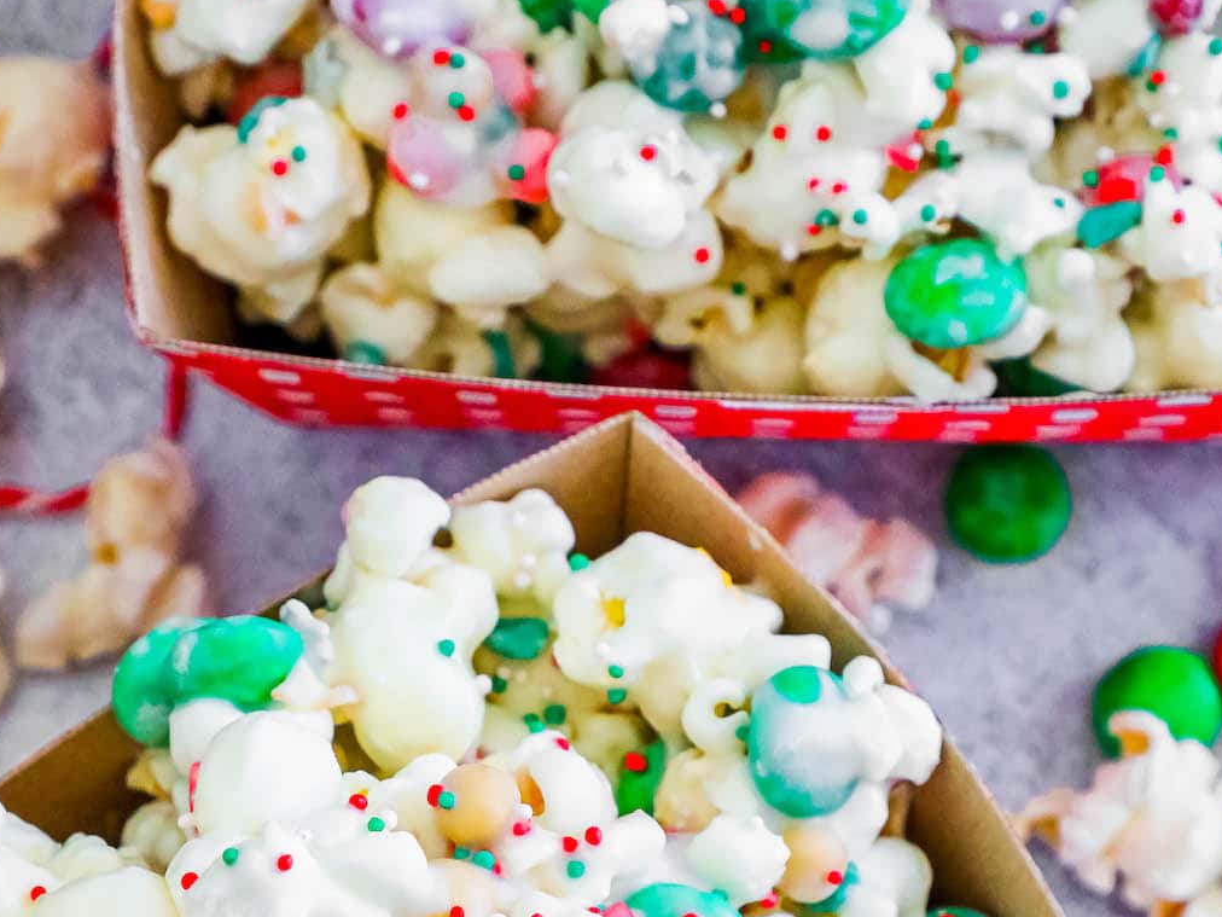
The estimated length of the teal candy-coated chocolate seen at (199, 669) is two centimetres.
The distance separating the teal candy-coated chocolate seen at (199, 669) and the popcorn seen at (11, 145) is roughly nine centimetres.
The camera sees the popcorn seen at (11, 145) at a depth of thirty-seven centimetres.
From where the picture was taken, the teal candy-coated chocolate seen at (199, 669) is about thirty centimetres away.
